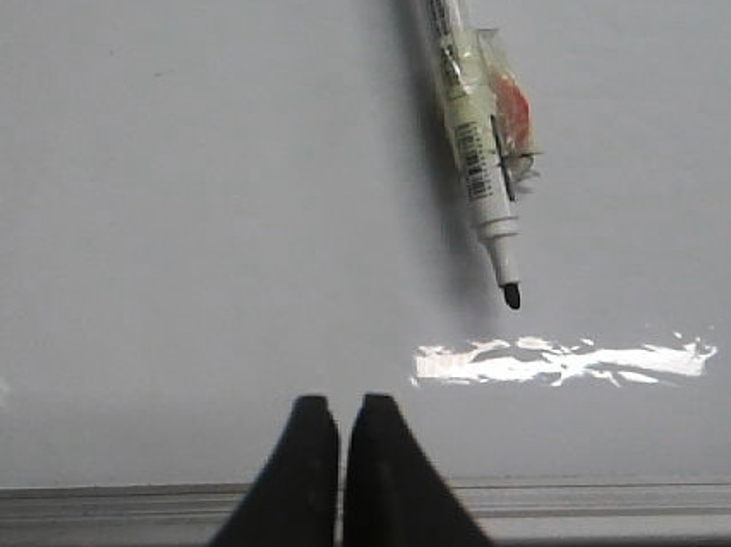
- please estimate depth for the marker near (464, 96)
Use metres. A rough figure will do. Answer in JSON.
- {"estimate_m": 0.27}
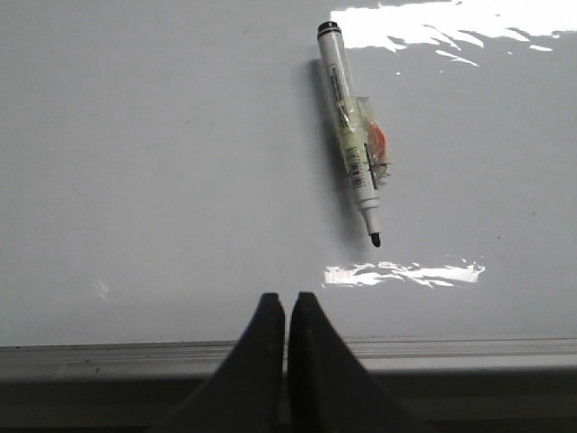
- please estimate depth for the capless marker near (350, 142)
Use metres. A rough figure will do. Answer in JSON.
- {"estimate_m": 0.26}
